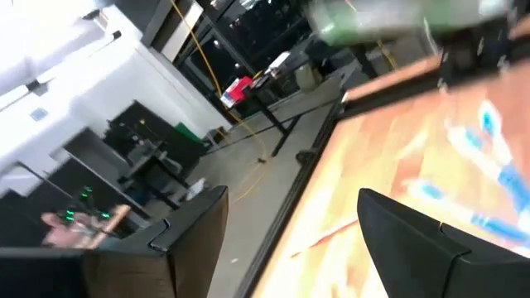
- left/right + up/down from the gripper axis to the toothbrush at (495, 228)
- You'd move 28.3 cm right and 15.3 cm down.
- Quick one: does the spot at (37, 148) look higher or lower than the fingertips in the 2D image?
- In the 2D image, the spot at (37, 148) appears higher than the fingertips.
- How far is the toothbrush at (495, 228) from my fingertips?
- Estimated at 37.5 cm.
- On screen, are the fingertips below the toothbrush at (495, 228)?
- No.
